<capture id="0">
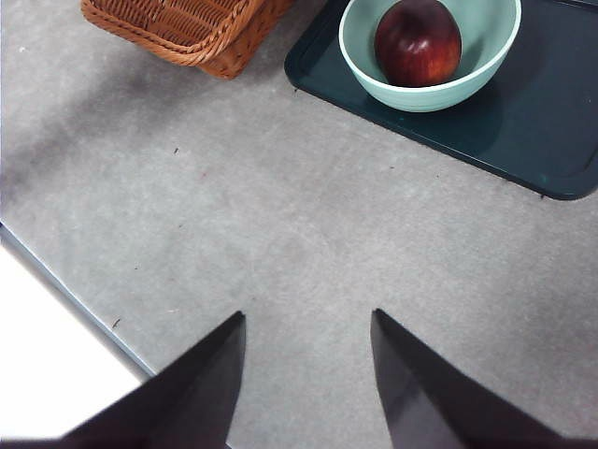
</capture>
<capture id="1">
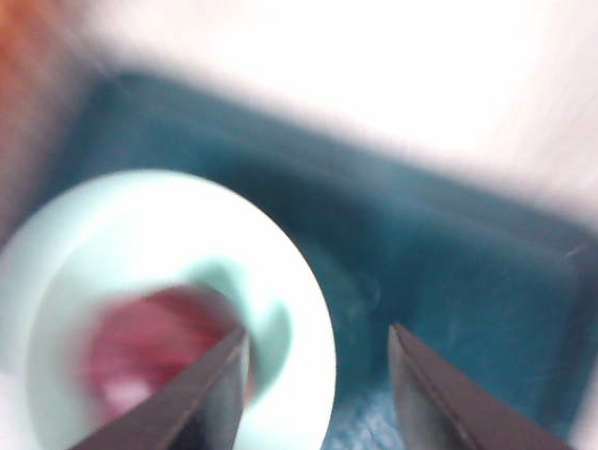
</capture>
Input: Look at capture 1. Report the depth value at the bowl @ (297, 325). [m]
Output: 0.184
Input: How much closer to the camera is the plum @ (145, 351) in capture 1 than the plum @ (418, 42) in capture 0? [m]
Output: 0.108
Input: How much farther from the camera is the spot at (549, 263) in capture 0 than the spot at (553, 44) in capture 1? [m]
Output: 0.070
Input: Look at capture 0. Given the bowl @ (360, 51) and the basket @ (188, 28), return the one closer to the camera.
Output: bowl
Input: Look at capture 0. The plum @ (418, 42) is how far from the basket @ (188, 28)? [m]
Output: 0.256
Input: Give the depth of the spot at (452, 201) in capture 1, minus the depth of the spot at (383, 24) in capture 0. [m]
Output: -0.108
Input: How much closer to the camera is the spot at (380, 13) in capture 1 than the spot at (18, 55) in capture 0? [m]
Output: 0.298
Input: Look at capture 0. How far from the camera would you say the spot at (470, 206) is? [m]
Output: 0.294
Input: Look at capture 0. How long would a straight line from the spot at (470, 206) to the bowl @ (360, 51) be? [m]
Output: 0.141
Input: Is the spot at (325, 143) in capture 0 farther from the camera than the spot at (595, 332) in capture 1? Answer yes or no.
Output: Yes
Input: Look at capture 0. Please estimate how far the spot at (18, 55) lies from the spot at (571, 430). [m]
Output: 0.652
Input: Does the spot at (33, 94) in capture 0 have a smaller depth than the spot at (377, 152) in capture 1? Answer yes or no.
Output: No
